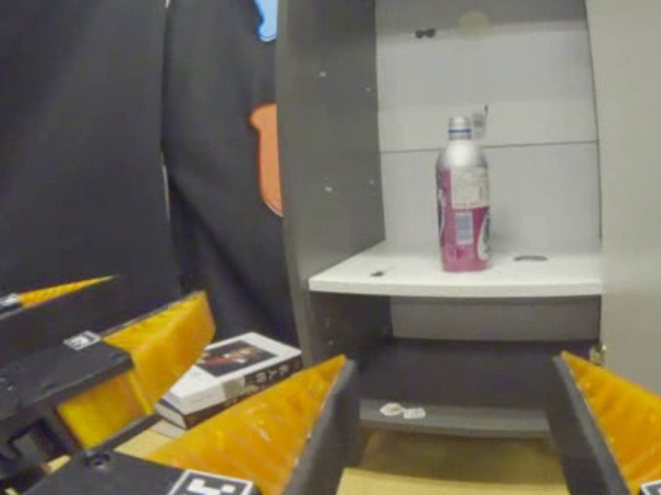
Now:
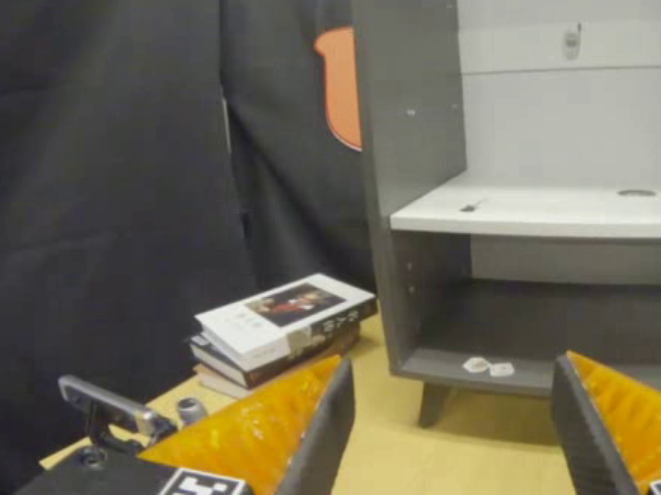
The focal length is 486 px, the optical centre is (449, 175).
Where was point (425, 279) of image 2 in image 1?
[344, 337]
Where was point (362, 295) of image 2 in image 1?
[291, 352]
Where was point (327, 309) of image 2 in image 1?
[259, 363]
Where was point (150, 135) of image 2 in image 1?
[95, 195]
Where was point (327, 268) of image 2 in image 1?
[259, 328]
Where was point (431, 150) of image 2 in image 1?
[348, 222]
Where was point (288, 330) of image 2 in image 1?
[223, 380]
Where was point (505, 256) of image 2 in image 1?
[416, 317]
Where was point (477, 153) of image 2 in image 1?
[391, 225]
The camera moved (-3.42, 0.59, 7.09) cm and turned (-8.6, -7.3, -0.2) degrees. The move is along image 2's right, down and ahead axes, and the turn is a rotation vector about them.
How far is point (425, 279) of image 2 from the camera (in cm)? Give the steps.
Match in image 1: (344, 337)
Lens distortion: too large to triangulate
Depth by eye ≈ 62.3 cm
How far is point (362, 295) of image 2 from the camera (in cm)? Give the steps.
Match in image 1: (291, 352)
Lens distortion: too large to triangulate
Depth by eye ≈ 83.9 cm
